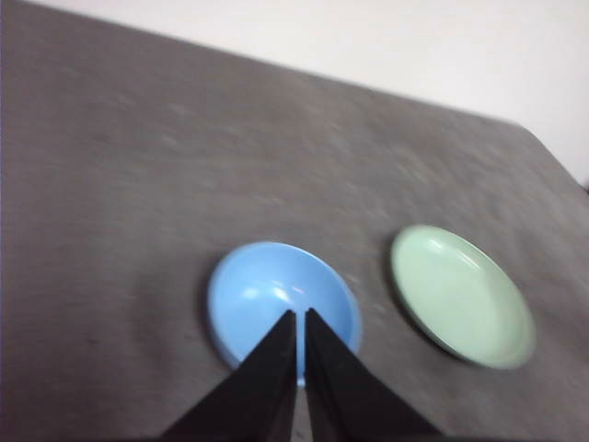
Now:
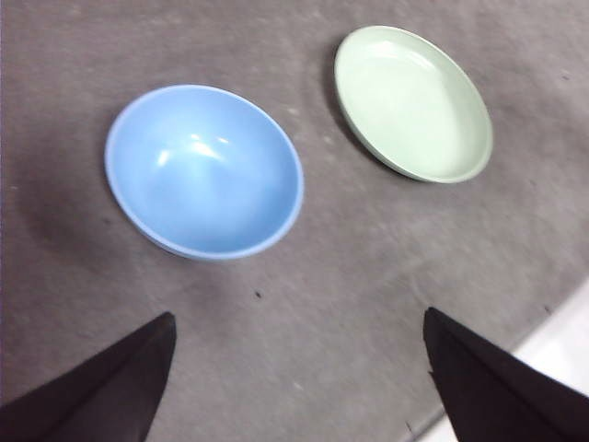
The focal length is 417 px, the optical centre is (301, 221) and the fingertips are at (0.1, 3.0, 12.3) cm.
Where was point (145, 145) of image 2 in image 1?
[239, 283]
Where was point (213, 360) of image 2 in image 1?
out of view
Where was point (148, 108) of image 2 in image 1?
[251, 254]
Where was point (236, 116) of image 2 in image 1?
[314, 273]
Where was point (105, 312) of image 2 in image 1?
[164, 413]
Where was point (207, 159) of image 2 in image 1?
[283, 303]
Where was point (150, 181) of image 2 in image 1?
[235, 311]
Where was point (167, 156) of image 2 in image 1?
[254, 294]
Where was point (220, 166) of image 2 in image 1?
[292, 310]
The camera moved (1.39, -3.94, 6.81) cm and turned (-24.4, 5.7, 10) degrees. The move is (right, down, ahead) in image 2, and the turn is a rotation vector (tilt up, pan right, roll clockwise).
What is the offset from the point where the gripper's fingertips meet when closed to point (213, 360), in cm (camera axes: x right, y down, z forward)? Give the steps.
In image 1: out of view, so can't triangulate
Depth ≈ 29.9 cm
Right of the camera = (x - centre x) · depth / focal length = (213 - 301) · 29.9 / 417 = -6.3 cm
Down from the camera = (y - centre y) · depth / focal length = (360 - 221) · 29.9 / 417 = 10.0 cm
From the fingertips = (right, down, depth) - fingertips = (-6.3, 10.0, 29.9) - (0.1, 3.0, 12.3) = (-6.4, 7.0, 17.6) cm
Between the fingers? no
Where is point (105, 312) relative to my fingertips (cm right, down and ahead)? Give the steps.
In image 1: (164, 413)
Lens distortion: small
With the camera's turn undone = (164, 413) rotated by (24.4, -5.7, -10) degrees = (152, 249)
Parallax in y = 249 - 312 = -63 px
Pixels from centre = 249 - 221 = 28 px
Depth = (focal length · move down - pixels from centre · move ahead) / parallax = (417 · (-3.94) - 28 · 6.81) / (-63) = (-1642.98 - 190.68) / (-63) = -1833.66 / (-63) = 29.1 cm
Right of the camera = (x - centre x) · depth / focal length = (105 - 301) · 29.1 / 417 = -13.7 cm
Down from the camera = (y - centre y) · depth / focal length = (312 - 221) · 29.1 / 417 = 6.4 cm
From the fingertips = (right, down, depth) - fingertips = (-13.7, 6.4, 29.1) - (0.1, 3.0, 12.3) = (-13.8, 3.4, 16.8) cm
Between the fingers? no
